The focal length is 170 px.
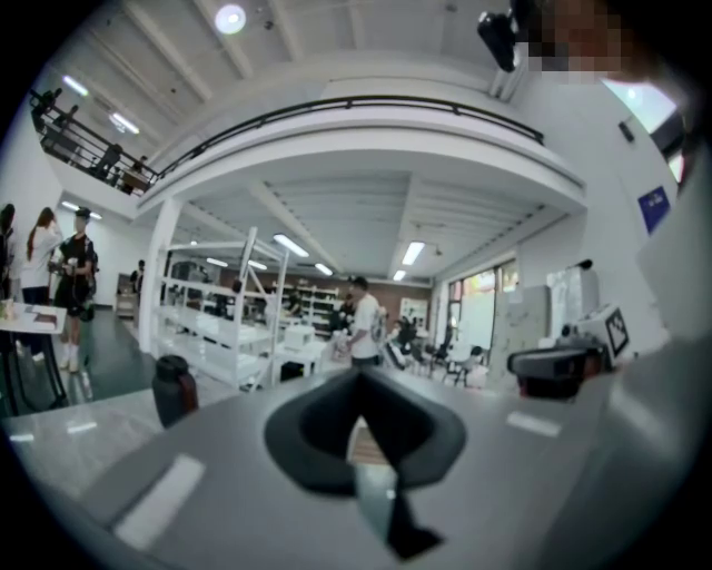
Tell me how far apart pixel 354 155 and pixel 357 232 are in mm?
2064

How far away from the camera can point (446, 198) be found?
6.140 feet

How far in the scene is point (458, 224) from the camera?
240.4cm

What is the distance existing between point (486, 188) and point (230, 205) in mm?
3851

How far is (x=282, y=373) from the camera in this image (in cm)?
200.2

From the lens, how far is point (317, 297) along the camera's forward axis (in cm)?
516.4

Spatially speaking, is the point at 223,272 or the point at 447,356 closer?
the point at 447,356

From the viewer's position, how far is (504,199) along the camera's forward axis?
5.200 feet

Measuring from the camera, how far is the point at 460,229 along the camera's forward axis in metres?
2.56

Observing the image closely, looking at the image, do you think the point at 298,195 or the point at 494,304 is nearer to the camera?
the point at 298,195

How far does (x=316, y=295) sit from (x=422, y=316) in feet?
10.96

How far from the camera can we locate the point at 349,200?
2.23 m

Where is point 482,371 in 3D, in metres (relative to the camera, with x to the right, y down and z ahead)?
(2.460, 1.688, 2.660)

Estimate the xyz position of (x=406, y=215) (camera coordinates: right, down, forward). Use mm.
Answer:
(655, -951, 2107)

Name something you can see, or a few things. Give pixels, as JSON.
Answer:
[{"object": "white shirt", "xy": [364, 325]}, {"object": "pale counter", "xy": [67, 438]}, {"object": "dark container", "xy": [174, 390]}]

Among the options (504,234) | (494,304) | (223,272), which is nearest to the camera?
(504,234)

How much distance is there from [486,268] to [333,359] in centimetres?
426.9

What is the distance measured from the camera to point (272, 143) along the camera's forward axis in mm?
1241
